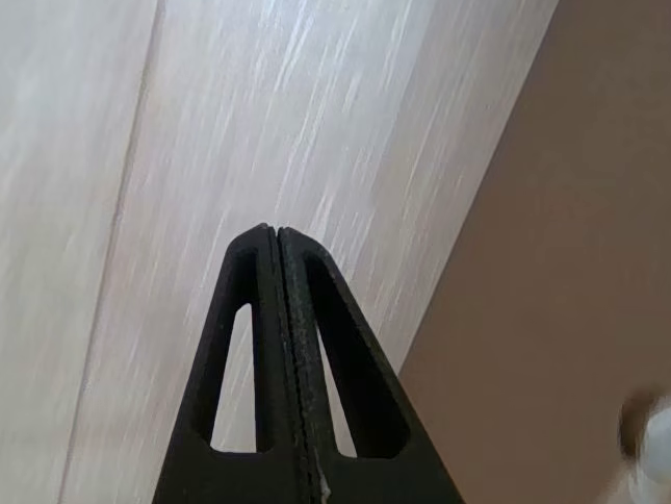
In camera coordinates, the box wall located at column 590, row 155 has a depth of 10.2 in.
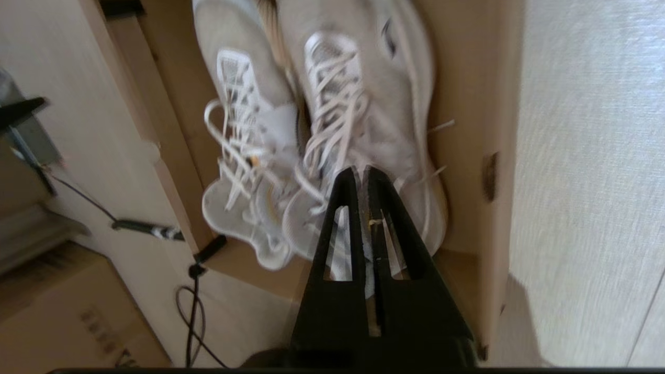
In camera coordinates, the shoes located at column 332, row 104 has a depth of 10.3 in.
